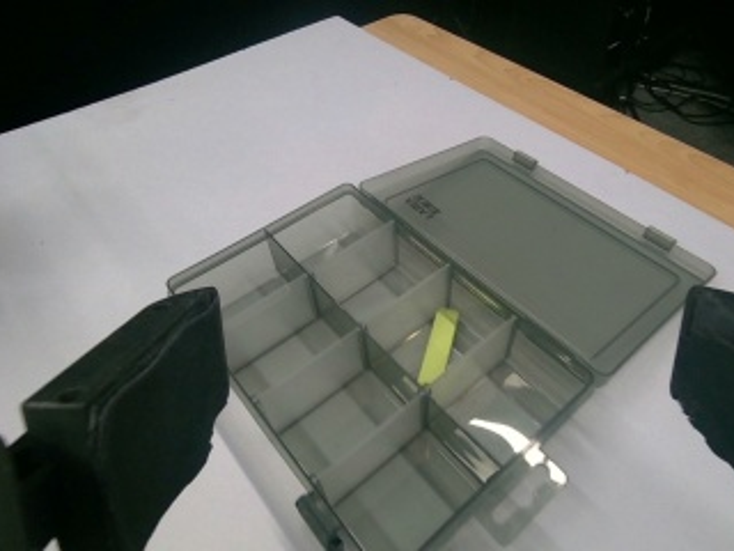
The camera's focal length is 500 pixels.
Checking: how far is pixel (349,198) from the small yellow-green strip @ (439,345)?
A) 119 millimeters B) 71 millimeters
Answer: A)
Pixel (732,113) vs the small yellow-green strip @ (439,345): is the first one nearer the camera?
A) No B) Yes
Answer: A)
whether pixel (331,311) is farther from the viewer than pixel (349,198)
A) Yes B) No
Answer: B)
